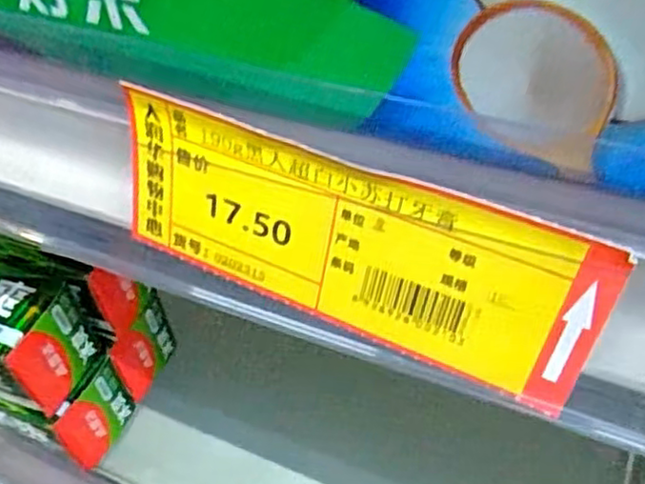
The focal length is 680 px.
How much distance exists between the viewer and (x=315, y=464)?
0.348 metres

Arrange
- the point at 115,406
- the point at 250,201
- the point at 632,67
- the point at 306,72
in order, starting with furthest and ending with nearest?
the point at 115,406 > the point at 250,201 > the point at 306,72 > the point at 632,67

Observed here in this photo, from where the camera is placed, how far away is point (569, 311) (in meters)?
0.121

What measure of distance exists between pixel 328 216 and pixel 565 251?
4.5 centimetres

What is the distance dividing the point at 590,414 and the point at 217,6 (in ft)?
0.332

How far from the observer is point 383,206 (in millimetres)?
127

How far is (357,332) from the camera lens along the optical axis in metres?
0.143

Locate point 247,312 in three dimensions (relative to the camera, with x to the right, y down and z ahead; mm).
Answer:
(-17, 16, 153)

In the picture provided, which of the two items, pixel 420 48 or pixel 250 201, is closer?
pixel 420 48

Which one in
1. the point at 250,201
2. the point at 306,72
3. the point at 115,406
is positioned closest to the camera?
the point at 306,72

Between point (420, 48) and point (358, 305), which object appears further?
point (358, 305)

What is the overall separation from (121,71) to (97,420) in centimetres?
24.5

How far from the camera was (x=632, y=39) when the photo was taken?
0.298ft

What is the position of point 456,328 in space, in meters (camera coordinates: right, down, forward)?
(0.026, 0.017, 0.133)

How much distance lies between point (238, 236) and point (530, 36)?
0.245ft

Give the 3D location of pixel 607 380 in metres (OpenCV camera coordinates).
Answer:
(0.053, 0.026, 0.126)

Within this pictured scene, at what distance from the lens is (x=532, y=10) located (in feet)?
0.306

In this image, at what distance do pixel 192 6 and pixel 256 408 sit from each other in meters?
0.289

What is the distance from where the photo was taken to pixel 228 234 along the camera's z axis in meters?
0.147

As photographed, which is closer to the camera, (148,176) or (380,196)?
(380,196)

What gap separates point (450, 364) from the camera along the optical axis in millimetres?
137

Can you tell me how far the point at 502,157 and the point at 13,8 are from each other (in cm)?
10.2

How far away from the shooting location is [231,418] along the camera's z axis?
36.9cm
